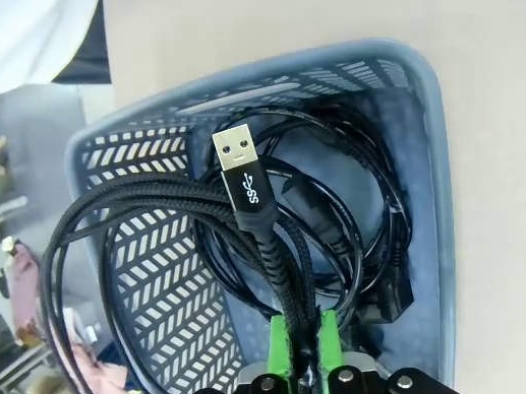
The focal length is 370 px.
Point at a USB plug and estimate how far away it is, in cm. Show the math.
Pixel: (245, 177)
Edge pixels: (225, 187), (267, 174)
Apparent span = sqrt((267 - 225)^2 + (187 - 174)^2) = 44 px
True span ≈ 1.4 cm
Depth = focal length * true span / apparent span = 370 * 1.4 / 44 = 11.8 cm
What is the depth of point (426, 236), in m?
0.270
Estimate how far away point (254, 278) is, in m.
0.331
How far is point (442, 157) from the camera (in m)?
0.134
